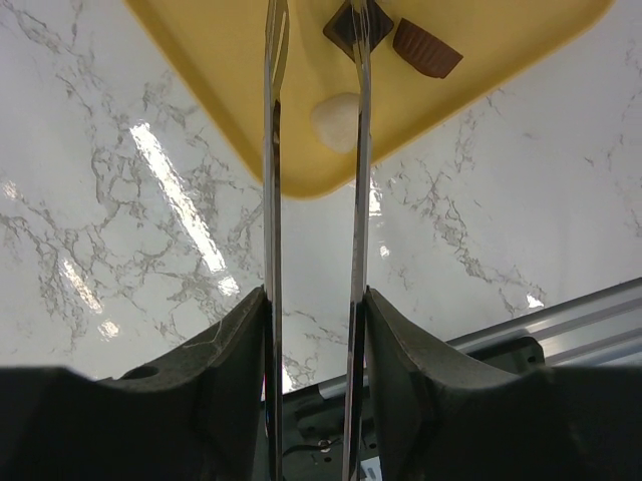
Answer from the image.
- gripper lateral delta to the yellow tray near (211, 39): Left by 2.1 inches
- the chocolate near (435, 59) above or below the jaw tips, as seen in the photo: Above
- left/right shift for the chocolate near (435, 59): Right by 2.4 inches
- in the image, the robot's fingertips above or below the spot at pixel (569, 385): Above
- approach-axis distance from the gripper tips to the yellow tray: 5.1 inches
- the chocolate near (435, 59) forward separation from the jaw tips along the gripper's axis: 4.5 inches
